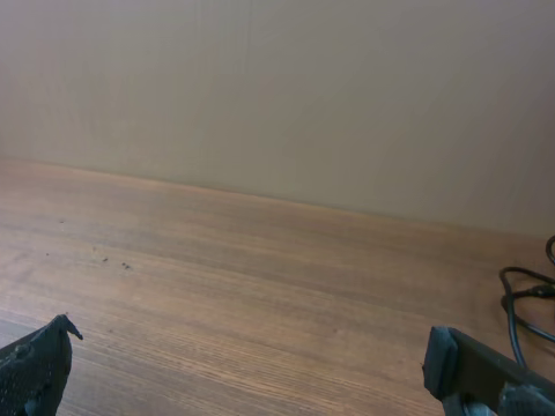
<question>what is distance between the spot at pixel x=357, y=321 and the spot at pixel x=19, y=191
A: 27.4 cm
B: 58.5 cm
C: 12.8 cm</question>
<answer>B</answer>
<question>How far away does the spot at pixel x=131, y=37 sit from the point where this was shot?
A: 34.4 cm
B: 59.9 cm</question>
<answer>B</answer>
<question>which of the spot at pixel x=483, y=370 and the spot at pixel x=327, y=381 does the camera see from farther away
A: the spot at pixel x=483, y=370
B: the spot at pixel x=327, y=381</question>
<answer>B</answer>
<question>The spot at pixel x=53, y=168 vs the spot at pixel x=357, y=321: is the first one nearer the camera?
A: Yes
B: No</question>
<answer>B</answer>
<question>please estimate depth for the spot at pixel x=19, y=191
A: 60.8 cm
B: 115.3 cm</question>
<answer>A</answer>
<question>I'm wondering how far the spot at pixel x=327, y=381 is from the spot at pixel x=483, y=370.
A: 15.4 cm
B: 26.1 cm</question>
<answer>B</answer>
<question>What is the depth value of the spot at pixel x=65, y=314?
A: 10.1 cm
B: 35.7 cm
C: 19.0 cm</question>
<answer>B</answer>
